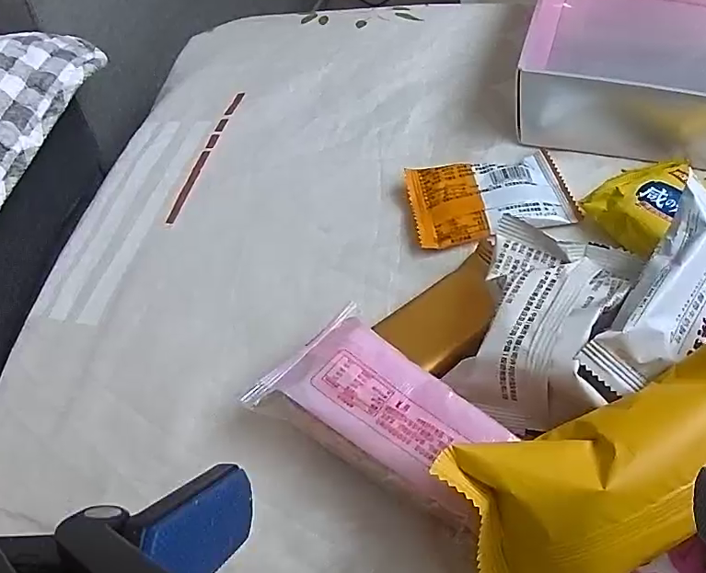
How far is the surface at 646,15 from me, looking through this camera? I need it in metres.
0.410
Please report the distance between the lens and the surface at 520,98. I need it in metres.
0.320
Is the camera closer to the surface at 418,200 than to the pink pack @ 377,402? (yes/no)
No
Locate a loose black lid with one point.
No loose black lid in this image
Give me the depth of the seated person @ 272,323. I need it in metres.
Not in the image
Find a big yellow pack and give the pixel.
607,486
